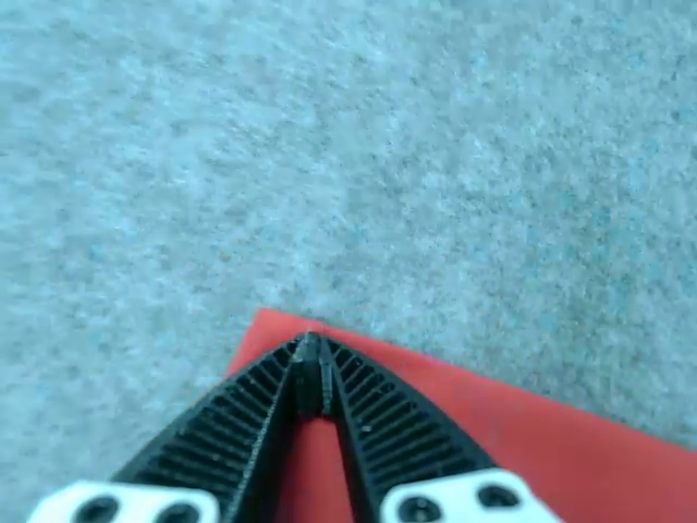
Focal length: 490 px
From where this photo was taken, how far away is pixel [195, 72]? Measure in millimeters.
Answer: Around 147 millimeters.
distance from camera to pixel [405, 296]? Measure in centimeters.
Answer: I'd estimate 13.3 centimeters.
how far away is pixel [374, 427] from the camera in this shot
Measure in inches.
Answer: 3.7 inches or so.
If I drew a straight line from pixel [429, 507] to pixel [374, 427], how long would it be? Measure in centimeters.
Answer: Around 2.1 centimeters.
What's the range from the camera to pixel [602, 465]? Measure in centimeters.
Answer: About 11.7 centimeters from the camera.
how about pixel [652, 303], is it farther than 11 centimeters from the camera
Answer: yes
